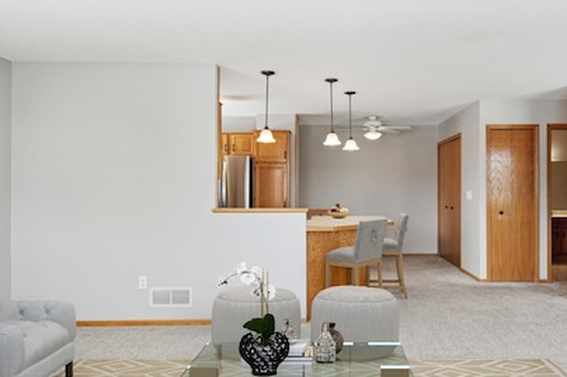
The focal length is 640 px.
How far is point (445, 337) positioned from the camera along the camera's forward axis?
5136 mm

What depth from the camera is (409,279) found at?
8.57 metres

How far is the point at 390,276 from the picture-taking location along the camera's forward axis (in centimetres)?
880

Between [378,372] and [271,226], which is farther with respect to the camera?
[271,226]

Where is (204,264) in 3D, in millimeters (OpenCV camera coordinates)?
(-725, 701, 5986)

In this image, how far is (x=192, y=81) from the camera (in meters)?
6.04

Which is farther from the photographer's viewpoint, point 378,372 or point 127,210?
point 127,210

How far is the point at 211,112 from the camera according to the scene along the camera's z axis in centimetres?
600

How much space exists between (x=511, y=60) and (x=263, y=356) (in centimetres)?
399

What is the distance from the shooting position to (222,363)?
324cm

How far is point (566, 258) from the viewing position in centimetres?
1079

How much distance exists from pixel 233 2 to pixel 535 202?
5552 mm

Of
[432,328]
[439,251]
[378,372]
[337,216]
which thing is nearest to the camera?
[378,372]

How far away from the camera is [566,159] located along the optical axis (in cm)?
1099

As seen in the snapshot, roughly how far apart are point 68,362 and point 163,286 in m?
1.92

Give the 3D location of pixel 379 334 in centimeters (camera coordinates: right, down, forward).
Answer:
(65, 98, 424)

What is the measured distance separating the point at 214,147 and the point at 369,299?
237 centimetres

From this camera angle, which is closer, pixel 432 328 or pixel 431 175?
pixel 432 328

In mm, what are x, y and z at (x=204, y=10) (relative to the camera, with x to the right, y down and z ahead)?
(-522, -1187, 4342)

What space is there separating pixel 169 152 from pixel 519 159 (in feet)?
15.4

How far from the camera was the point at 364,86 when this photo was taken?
7272mm

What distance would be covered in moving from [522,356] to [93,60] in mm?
4468

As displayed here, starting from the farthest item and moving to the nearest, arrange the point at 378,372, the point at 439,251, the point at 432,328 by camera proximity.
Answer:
the point at 439,251, the point at 432,328, the point at 378,372
